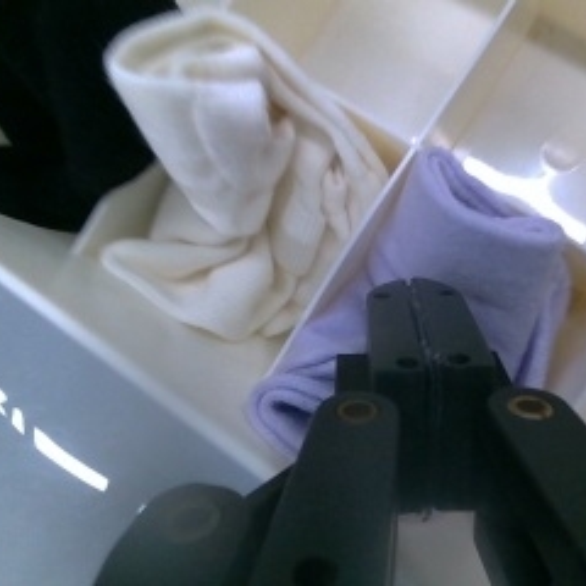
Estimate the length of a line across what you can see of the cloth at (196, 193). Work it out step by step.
True size ≈ 6.6 cm
Opposite edges: (134, 287), (287, 57)
Size in pixels = √((287 - 134)² + (287 - 57)²) = 276 px
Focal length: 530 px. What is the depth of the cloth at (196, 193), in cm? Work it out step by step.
Depth = focal length · true size / size in pixels = 530 · 6.6 / 276 = 12.7 cm
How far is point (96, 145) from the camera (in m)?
0.114
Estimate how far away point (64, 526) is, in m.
0.181
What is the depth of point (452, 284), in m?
0.100
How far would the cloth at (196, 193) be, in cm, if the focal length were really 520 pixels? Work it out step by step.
Depth = focal length · true size / size in pixels = 520 · 6.6 / 276 = 12.4 cm
